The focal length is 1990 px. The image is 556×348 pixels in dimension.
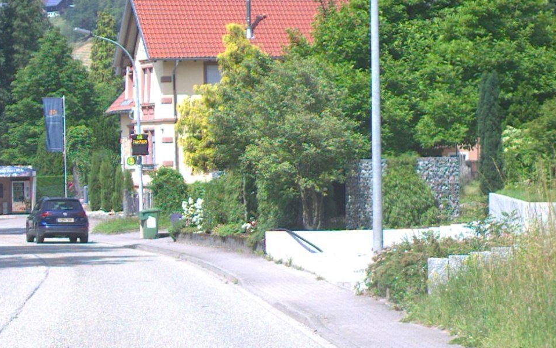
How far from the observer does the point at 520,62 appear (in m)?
55.4

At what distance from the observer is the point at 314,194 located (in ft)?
156

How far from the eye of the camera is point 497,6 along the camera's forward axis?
182 feet

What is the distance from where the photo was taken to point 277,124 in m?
46.9

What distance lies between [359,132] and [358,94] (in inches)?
49.0

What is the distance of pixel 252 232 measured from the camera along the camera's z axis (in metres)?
54.2

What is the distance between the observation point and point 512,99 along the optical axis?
47.2m

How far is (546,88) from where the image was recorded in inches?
2170

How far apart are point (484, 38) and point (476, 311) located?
115 feet

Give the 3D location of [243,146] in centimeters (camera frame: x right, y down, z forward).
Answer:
(-89, -72, 5168)

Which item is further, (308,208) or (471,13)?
(471,13)

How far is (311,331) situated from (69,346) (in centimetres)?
350

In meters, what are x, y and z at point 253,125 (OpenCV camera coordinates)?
(-0.62, -1.24, 51.14)

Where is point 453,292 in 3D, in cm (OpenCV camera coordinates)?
(210, 141, 2388)

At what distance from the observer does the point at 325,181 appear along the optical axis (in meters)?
46.6

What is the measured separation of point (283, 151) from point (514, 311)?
27.0 metres

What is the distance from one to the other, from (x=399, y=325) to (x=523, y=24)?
1333 inches

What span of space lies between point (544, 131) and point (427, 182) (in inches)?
117

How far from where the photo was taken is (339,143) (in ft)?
152

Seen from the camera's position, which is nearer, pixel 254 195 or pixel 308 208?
pixel 308 208
